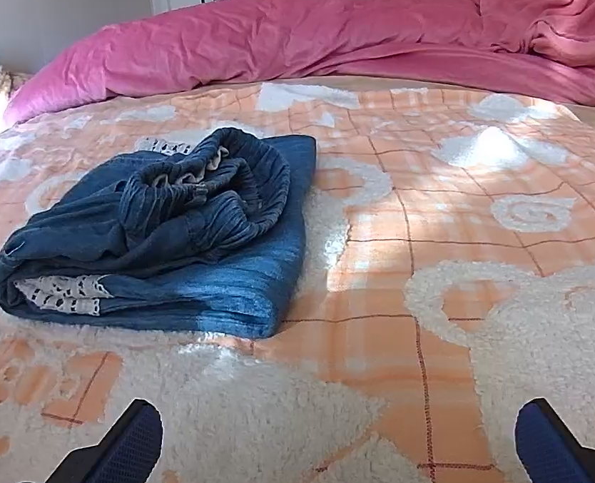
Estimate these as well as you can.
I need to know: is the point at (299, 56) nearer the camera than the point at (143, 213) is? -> No.
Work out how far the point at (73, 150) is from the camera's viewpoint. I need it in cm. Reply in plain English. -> It's about 56.1 cm away.
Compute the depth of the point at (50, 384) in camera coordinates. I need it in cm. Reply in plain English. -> Roughly 18.9 cm.
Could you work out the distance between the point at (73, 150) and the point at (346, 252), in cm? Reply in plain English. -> Around 47.7 cm.
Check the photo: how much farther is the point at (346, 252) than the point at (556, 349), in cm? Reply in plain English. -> Estimated 9.8 cm.
